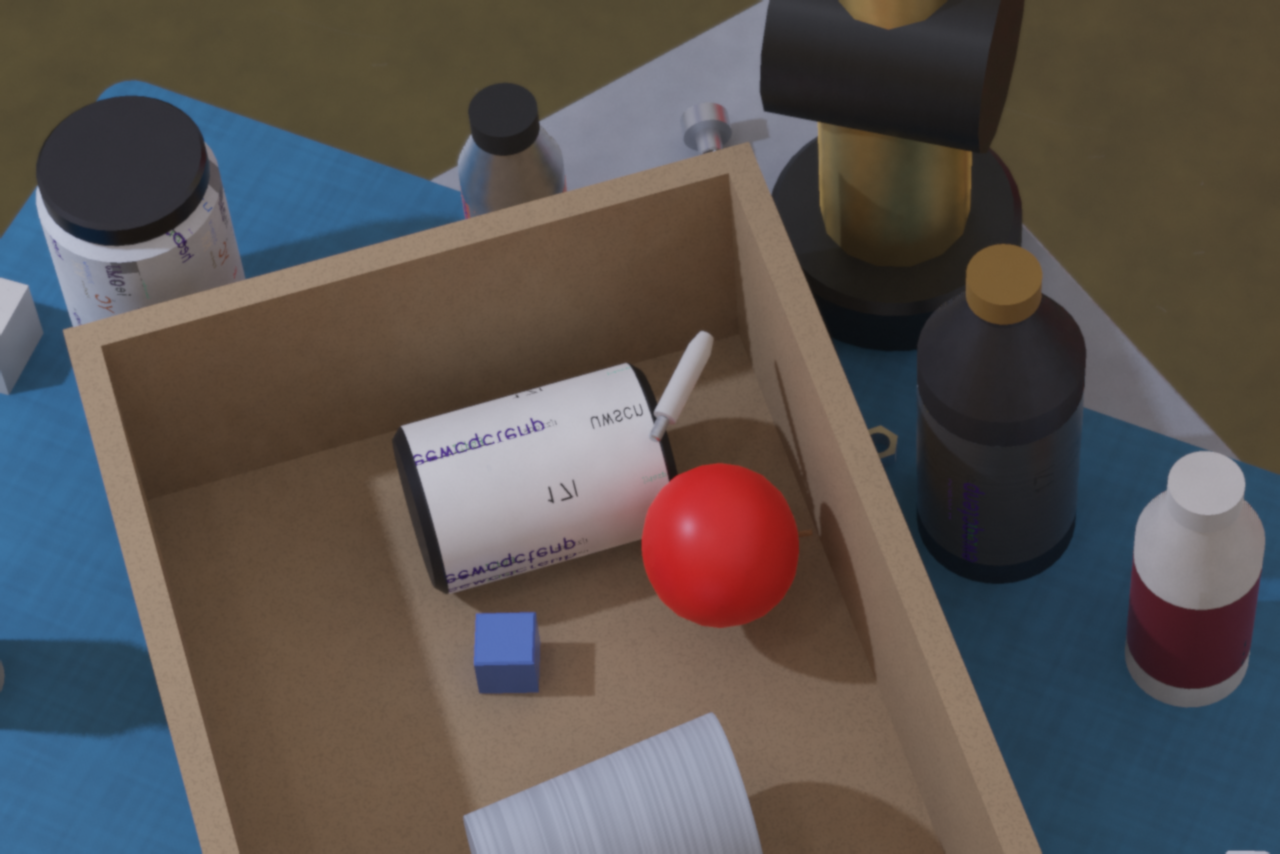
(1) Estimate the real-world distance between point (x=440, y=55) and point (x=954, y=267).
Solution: 1.25 metres
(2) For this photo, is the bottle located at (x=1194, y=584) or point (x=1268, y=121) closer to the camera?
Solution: the bottle located at (x=1194, y=584)
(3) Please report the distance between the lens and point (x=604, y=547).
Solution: 1.62 metres
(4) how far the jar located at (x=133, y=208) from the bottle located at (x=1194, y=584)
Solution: 0.47 metres
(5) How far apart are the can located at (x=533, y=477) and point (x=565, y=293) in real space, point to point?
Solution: 0.10 metres
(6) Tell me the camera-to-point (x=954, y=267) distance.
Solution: 1.69 metres
